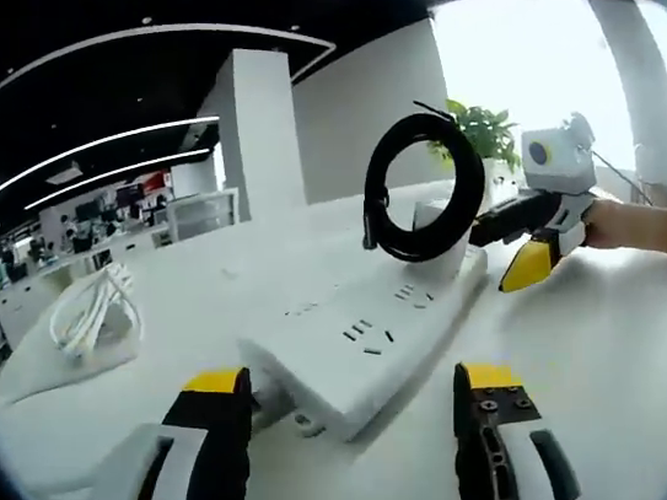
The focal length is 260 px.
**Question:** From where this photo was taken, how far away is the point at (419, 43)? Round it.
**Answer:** Somewhere near 1.92 meters.

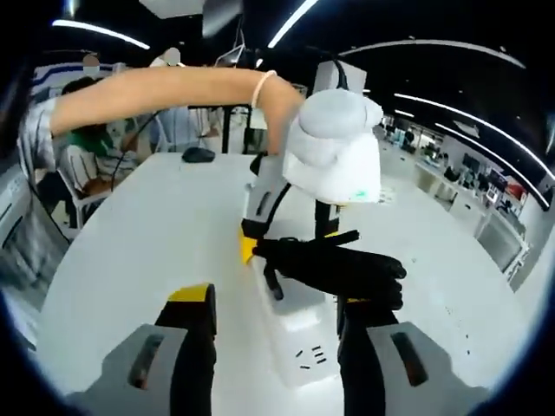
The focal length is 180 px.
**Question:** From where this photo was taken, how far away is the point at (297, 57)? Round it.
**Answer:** Somewhere near 3.80 meters.

